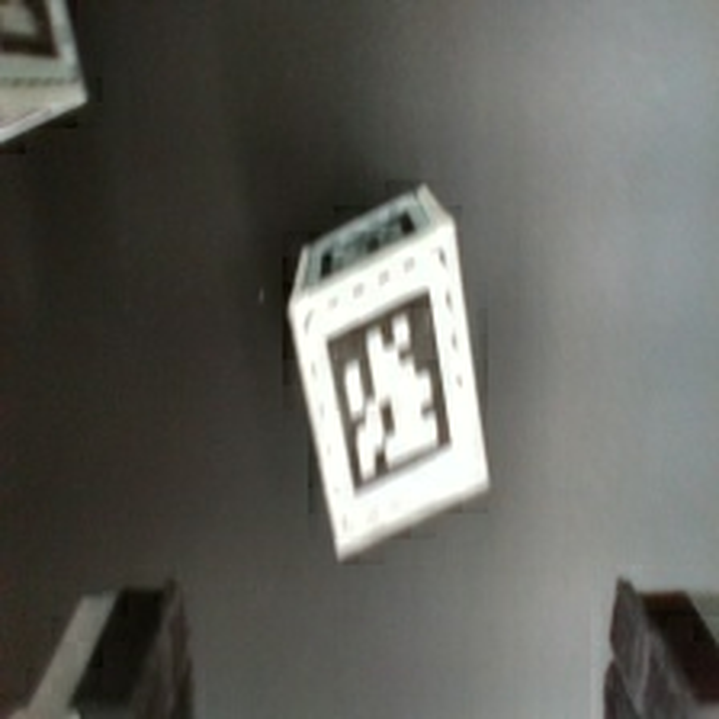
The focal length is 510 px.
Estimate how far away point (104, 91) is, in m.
0.112
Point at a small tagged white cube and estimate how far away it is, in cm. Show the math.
Pixel: (377, 316)
Edges: (302, 383), (471, 360)
Size in pixels = √((471 − 302)² + (383 − 360)²) = 171 px
Physical size ≈ 3.2 cm
Distance from the camera = focal length × physical size / size in pixels = 510 × 3.2 / 171 = 9.5 cm
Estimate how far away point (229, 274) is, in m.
0.120
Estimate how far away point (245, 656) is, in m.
0.138
